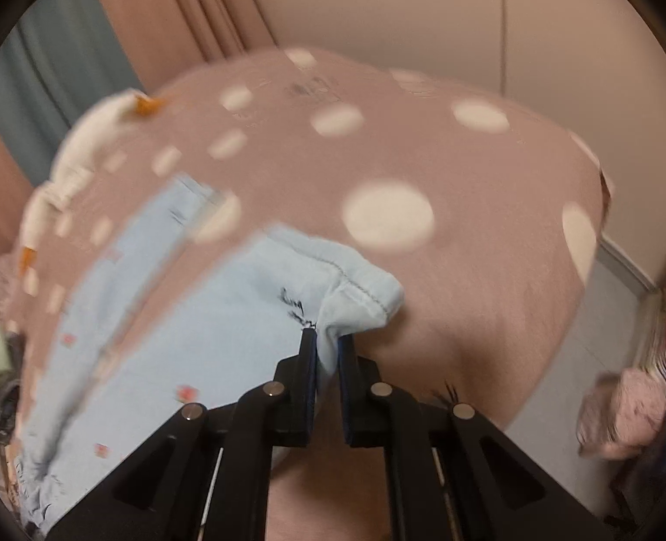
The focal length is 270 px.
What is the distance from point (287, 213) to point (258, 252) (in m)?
0.055

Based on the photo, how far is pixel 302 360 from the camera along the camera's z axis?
9.1cm

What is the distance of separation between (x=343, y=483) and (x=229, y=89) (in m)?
0.697

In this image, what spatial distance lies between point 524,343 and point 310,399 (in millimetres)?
132

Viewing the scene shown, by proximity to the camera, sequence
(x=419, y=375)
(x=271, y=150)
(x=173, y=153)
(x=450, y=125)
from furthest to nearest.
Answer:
(x=173, y=153)
(x=271, y=150)
(x=450, y=125)
(x=419, y=375)

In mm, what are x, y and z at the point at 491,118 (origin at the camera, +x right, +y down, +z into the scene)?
(195, -187, 247)

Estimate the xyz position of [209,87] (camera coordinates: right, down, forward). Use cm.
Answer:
(-30.9, -46.1, 50.1)

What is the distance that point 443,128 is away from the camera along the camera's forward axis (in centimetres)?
25.1

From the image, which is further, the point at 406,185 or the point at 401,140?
the point at 401,140

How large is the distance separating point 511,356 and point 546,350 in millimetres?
27

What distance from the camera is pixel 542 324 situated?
128mm

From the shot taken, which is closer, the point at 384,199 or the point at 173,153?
the point at 384,199

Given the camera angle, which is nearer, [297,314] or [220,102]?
[297,314]

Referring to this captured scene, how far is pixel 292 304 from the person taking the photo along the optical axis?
15.8 centimetres

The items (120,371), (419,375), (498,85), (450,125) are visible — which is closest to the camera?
(419,375)

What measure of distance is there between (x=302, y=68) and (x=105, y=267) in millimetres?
581

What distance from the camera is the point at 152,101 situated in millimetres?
515

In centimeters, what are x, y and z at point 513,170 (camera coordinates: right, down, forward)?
(17.0, -9.4, 19.6)

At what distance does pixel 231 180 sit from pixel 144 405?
0.879 feet

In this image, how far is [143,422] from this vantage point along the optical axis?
152 mm

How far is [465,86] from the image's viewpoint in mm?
305

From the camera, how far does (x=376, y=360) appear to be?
0.482 ft

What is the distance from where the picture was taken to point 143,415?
0.510 feet
